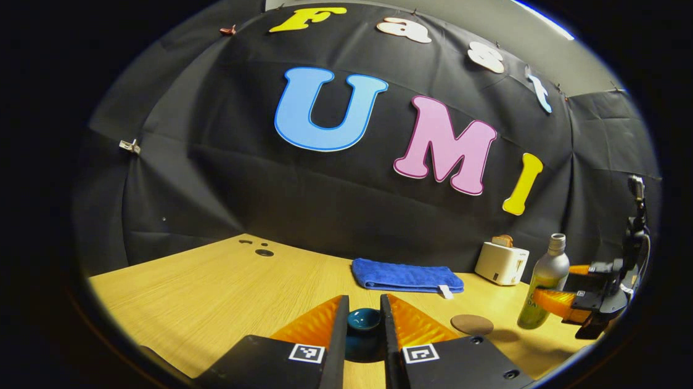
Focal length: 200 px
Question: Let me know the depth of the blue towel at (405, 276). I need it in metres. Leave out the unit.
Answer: 0.491

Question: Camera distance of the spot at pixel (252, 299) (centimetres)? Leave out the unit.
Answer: 26.5

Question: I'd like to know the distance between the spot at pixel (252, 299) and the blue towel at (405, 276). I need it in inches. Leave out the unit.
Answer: 15.8

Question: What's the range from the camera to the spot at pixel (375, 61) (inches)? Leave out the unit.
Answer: 23.0

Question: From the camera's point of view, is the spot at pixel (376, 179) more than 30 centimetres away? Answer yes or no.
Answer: Yes.

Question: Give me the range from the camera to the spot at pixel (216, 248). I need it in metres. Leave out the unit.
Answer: 0.449

